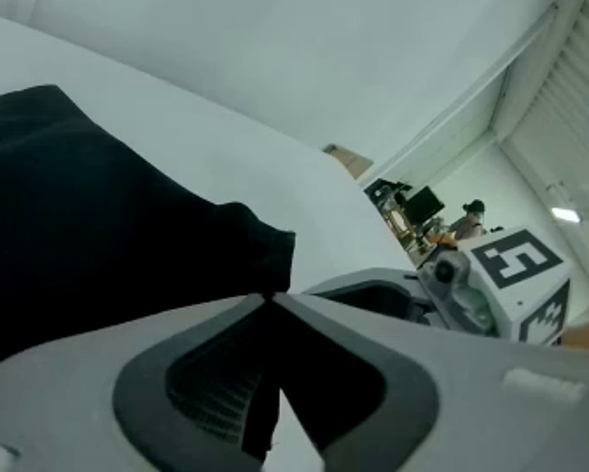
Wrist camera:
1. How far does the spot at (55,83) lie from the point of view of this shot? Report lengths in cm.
20.9 centimeters.
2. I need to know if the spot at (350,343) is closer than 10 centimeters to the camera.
yes
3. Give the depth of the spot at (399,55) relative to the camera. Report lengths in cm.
Depth: 74.3 centimeters.
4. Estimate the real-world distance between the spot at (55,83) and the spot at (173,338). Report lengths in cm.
Looks like 35.2 centimeters.
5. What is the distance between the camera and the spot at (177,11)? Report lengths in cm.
I'd say 32.3 centimeters.
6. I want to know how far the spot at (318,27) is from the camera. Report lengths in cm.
Its depth is about 50.0 centimeters.
